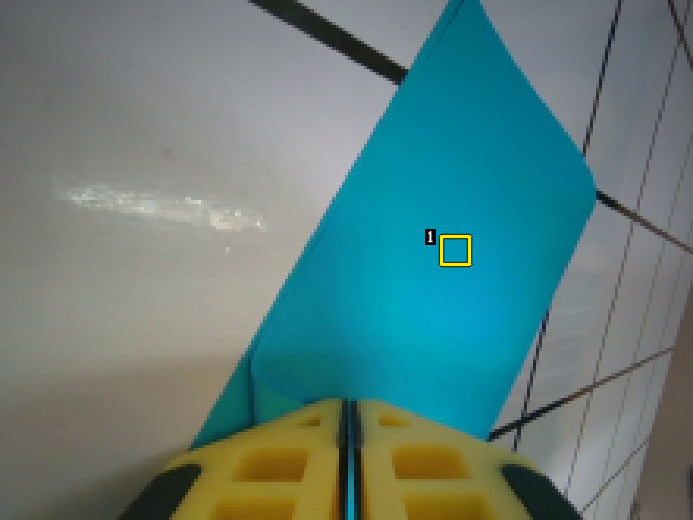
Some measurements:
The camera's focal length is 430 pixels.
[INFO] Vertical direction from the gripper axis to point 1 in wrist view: up
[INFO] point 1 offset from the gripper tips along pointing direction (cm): 3.7
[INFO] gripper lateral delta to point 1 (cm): right: 2.8
